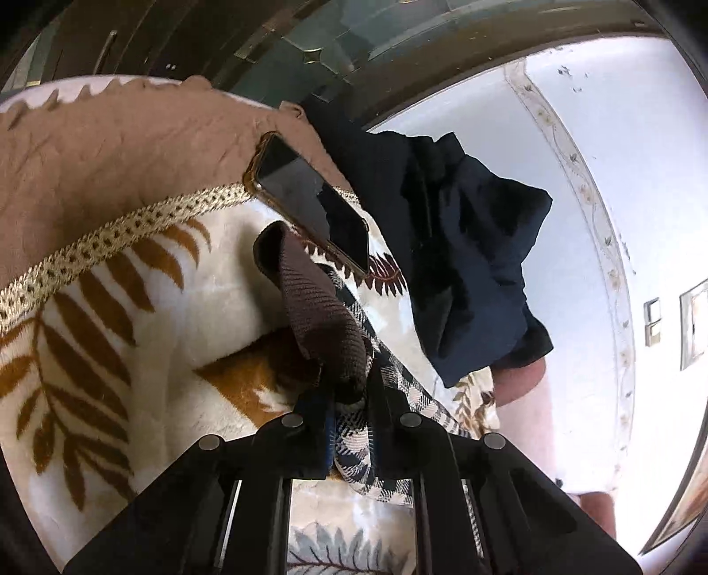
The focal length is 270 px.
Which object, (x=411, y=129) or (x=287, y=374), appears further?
(x=411, y=129)

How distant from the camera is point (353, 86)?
0.63 metres

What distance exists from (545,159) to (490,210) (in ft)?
1.95

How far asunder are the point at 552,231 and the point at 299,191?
0.84m

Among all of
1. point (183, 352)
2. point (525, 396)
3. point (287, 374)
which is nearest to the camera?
point (183, 352)

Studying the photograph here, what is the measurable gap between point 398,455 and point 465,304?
0.948 ft

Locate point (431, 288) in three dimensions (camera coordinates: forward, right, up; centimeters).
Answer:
(34.4, 10.2, 1.0)

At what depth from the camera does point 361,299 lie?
0.850 ft

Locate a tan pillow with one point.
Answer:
[110,150]

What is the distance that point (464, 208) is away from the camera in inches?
14.79

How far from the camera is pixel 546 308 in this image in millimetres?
730

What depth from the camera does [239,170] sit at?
0.522 ft

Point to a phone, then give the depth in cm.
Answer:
(309, 204), 21.9 cm

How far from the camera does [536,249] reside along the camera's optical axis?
720mm

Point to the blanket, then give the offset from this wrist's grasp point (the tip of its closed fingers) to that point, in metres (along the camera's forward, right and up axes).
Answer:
[132,309], offset (-0.045, -0.090, 0.029)

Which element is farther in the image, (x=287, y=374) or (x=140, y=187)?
(x=287, y=374)

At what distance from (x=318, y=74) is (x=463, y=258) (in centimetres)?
62.9

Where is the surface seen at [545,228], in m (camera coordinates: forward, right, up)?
(0.694, 0.619, 0.217)

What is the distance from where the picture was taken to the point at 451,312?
329mm

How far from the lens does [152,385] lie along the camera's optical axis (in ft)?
0.27
